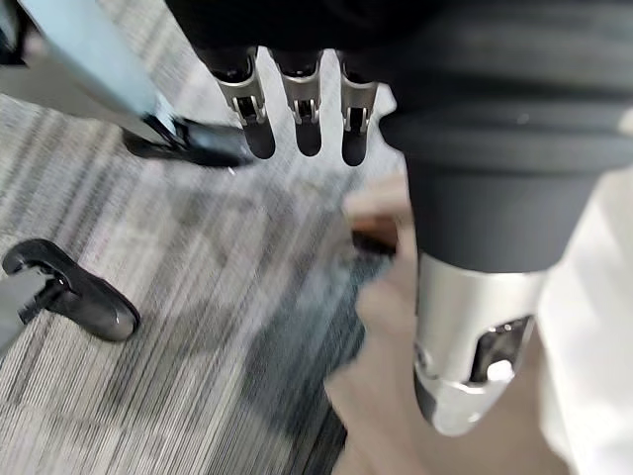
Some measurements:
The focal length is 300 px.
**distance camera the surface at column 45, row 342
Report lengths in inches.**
19.2 inches

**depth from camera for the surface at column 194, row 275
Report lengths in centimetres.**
53.0 centimetres

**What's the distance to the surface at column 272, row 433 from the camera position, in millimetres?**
580 millimetres

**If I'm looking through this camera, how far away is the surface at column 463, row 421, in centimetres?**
8.1 centimetres

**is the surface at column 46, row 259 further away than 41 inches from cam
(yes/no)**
no

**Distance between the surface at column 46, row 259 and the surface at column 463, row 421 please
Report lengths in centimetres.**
59.0 centimetres

